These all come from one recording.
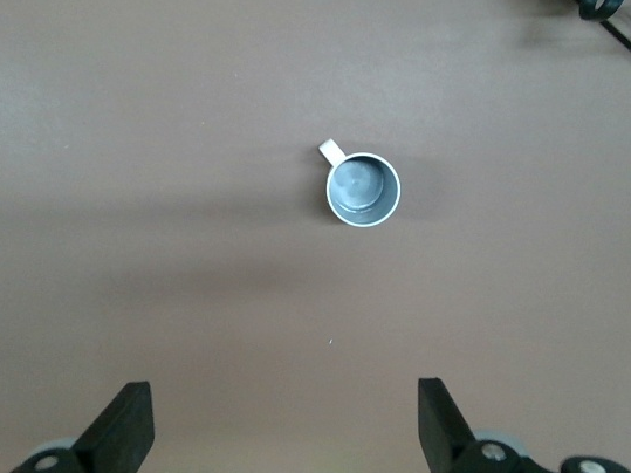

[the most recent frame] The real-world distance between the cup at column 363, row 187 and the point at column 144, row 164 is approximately 29.1 cm.
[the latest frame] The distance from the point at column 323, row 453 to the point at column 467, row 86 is 56.2 cm.
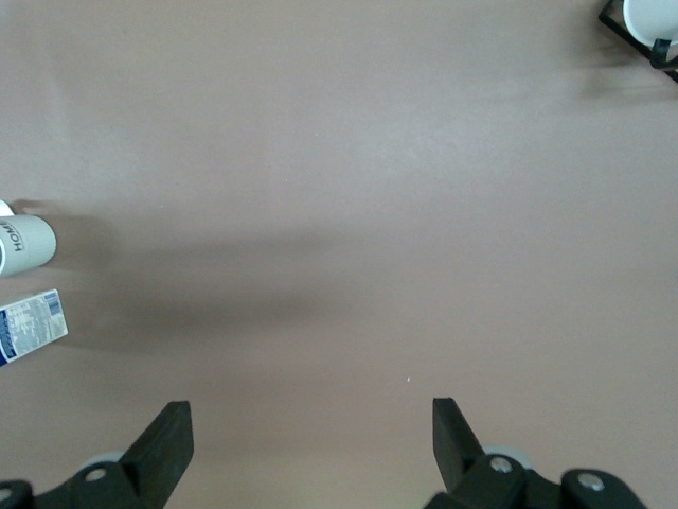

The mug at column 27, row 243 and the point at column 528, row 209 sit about 69.5 cm from each other.
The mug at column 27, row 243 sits 56.0 cm from the camera.
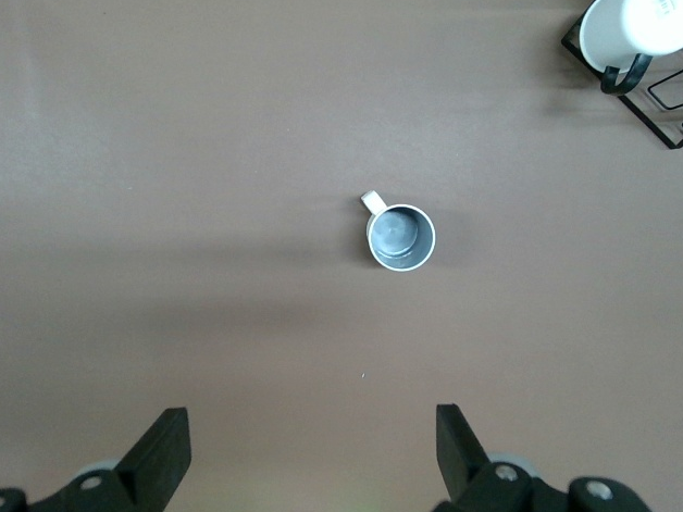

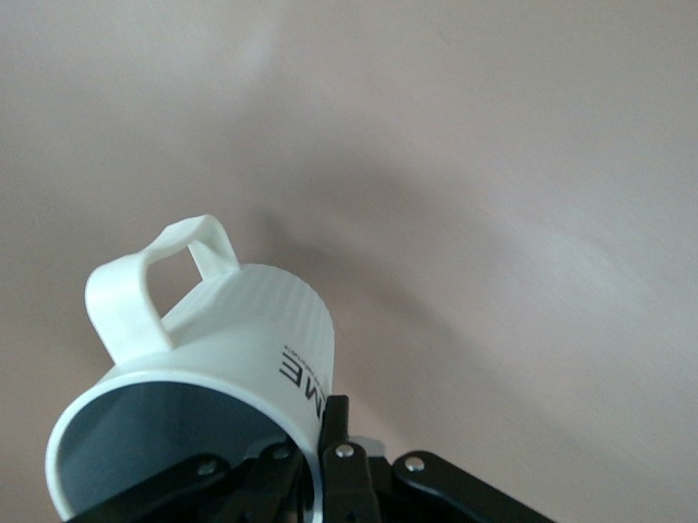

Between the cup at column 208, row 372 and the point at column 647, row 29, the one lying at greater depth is the point at column 647, row 29.
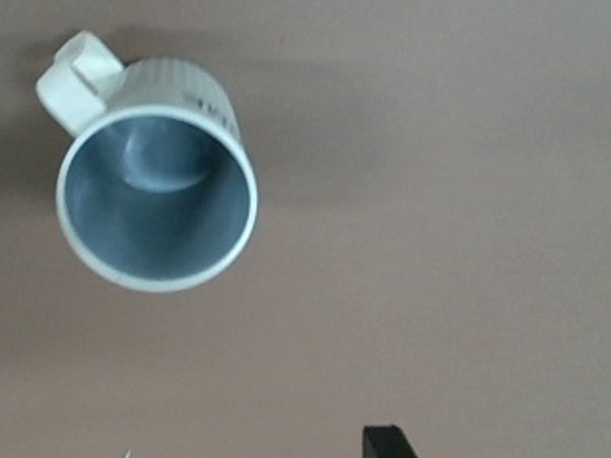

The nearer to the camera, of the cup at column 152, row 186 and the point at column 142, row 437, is the cup at column 152, row 186.
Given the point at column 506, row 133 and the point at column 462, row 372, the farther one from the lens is the point at column 462, row 372.
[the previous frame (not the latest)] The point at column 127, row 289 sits 12.2 cm from the camera.
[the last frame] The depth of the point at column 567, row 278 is 46.8 cm.
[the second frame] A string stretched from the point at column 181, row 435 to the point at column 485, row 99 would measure 54.5 cm.
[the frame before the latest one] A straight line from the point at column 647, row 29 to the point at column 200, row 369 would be 29.1 cm long.
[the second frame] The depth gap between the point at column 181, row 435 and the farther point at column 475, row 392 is 47.9 cm.
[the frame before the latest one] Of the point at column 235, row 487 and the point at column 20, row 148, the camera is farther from the point at column 20, row 148.
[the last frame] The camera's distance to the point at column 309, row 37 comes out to 37.8 cm.
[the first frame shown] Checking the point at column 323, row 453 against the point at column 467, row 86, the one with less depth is the point at column 467, row 86.
